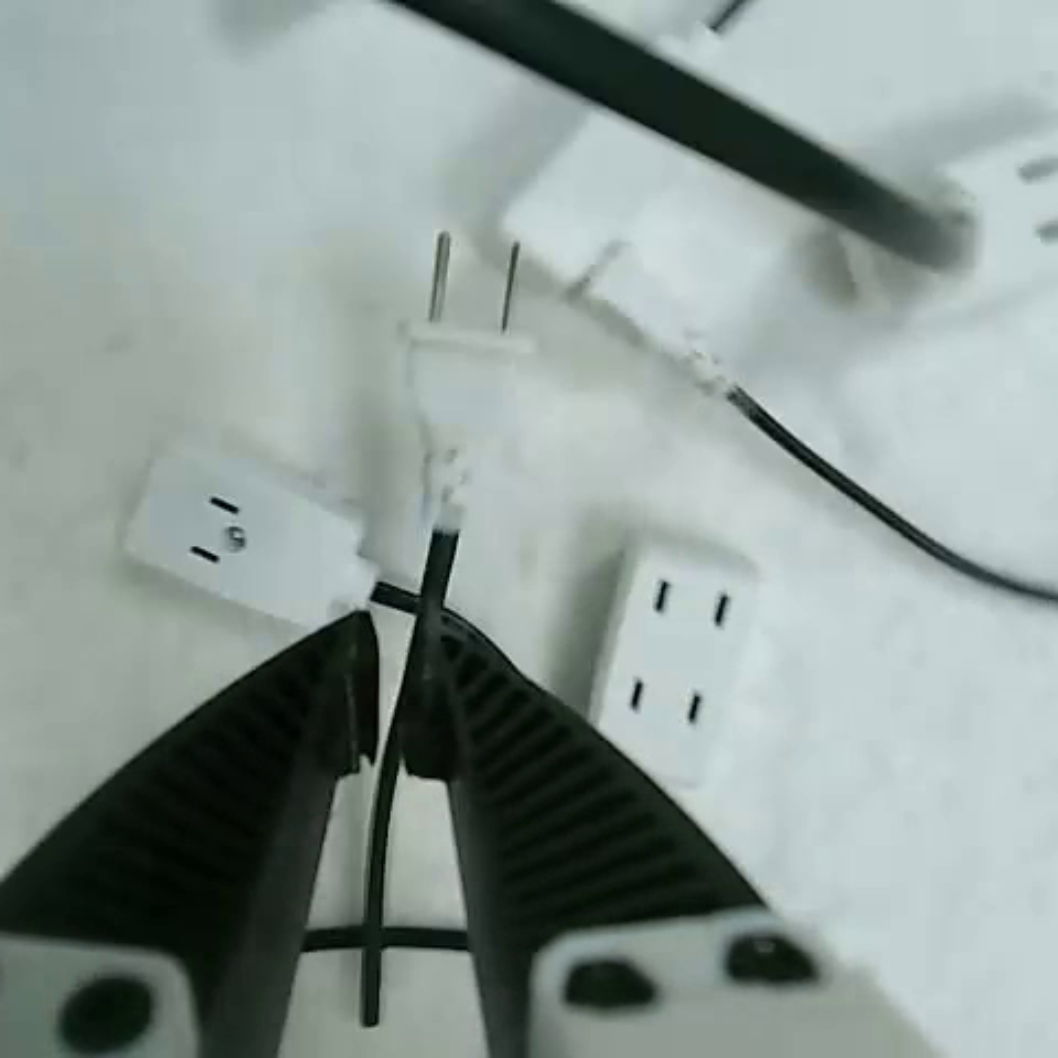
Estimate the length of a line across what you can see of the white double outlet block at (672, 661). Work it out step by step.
Actual size ~ 2.8 cm
Endpoints: (604, 644), (734, 677)
Apparent size = sqrt((734 - 604)**2 + (677 - 644)**2) = 134 px
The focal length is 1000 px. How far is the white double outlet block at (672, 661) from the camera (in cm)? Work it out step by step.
Distance from the camera = focal length * actual size / apparent size = 1000 * 2.8 / 134 = 20.9 cm
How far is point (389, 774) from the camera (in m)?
0.24
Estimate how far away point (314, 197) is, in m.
0.24
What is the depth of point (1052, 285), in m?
0.20
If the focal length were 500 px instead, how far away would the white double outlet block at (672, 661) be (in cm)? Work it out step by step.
Distance from the camera = focal length * actual size / apparent size = 500 * 2.8 / 134 = 10.4 cm
